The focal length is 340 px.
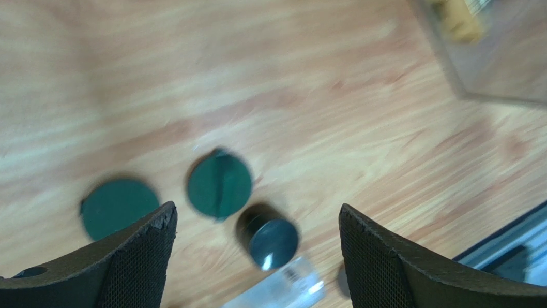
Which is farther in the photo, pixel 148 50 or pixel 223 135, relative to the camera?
pixel 223 135

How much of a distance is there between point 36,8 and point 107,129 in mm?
76

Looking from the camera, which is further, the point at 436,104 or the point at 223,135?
the point at 436,104

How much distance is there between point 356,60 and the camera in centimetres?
29.1

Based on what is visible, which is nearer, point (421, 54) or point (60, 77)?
point (60, 77)

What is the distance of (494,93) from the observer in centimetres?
38.6

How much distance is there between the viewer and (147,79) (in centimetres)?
21.8

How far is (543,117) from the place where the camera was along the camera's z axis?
1.451ft

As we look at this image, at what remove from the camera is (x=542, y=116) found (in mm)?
441

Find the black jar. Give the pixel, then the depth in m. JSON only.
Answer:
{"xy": [269, 239], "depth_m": 0.253}

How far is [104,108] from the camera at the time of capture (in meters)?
0.211

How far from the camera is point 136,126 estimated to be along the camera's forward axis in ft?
0.727

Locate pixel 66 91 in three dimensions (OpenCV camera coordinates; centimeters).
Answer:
(-12.6, -3.8, 19.9)

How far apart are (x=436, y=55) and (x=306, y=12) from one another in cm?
15.0

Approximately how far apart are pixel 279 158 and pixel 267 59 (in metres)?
0.079

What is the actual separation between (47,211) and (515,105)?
485 mm

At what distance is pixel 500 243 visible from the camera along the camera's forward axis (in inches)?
18.55

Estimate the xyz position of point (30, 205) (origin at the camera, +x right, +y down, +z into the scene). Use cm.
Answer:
(-15.4, 3.3, 20.3)
